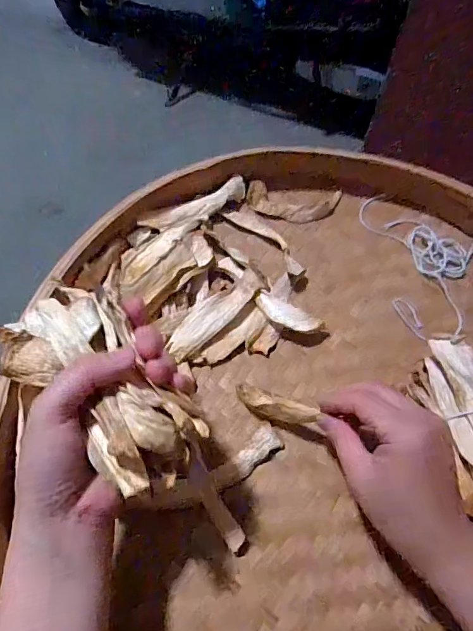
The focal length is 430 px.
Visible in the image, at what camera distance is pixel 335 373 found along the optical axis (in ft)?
1.318

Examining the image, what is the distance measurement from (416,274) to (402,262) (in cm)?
1.9

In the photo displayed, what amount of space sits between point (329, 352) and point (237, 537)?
181 millimetres

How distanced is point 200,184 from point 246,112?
4.078 ft

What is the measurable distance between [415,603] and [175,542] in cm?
18.3

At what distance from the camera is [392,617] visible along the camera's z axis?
1.029 ft

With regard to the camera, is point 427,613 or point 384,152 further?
point 384,152

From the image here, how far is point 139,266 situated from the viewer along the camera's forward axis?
0.399m

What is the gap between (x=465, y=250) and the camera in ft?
1.473

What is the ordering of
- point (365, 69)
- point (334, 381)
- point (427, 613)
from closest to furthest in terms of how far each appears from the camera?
point (427, 613)
point (334, 381)
point (365, 69)

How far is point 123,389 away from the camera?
0.799 ft

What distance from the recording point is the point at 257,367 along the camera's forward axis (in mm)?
399

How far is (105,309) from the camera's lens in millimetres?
262

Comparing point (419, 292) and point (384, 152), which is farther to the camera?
point (384, 152)

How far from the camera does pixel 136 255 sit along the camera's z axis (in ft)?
1.337

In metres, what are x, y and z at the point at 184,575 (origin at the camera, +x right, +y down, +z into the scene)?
(-0.038, 0.194, 0.318)

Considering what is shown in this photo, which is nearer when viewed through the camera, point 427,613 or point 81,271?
point 427,613

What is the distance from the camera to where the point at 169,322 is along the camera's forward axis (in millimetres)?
387

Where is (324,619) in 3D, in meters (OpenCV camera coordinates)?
(0.065, 0.224, 0.315)

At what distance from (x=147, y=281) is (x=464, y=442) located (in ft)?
0.951

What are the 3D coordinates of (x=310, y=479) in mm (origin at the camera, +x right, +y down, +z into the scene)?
(61, 136, 353)

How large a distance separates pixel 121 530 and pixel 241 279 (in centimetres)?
23.8

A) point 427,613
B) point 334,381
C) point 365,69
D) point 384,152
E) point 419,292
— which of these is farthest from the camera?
point 365,69
